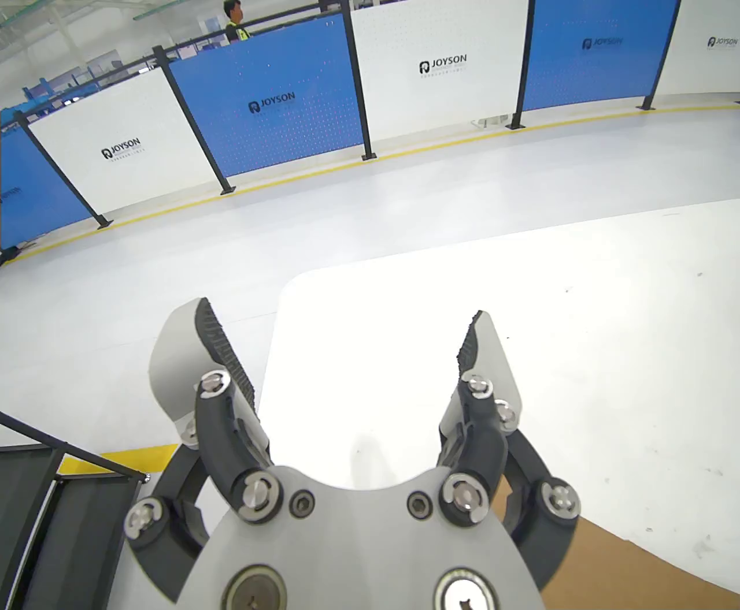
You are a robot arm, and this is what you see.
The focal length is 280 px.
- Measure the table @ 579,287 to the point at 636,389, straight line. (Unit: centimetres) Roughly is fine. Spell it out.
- fourteen centimetres
